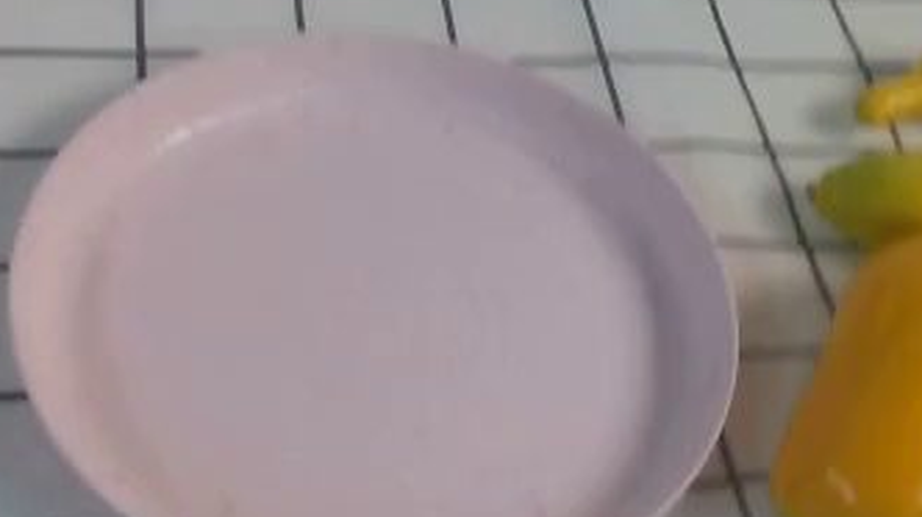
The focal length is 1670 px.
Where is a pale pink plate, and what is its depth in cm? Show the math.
Location: (373, 321)
Endpoints: (12, 325), (734, 325)
Apparent size = 734 - 12 = 722 px
Physical size ≈ 18.0 cm
Depth = focal length × physical size / apparent size = 1670 × 18.0 / 722 = 41.6 cm
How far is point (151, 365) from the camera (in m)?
0.419
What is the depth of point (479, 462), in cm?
41.9
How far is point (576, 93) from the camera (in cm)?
50.1
